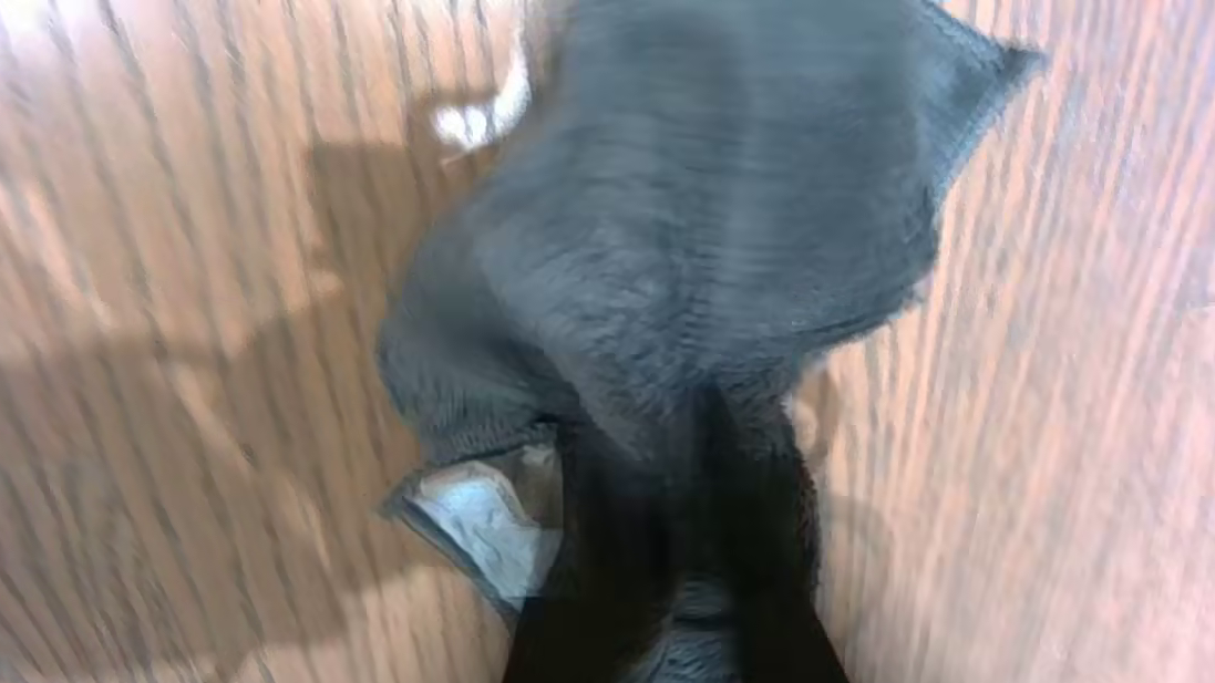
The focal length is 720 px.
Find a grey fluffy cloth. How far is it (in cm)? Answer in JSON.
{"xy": [690, 236], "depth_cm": 11.7}
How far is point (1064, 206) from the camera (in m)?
0.160
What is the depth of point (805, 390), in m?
0.173
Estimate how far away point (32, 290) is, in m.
0.144
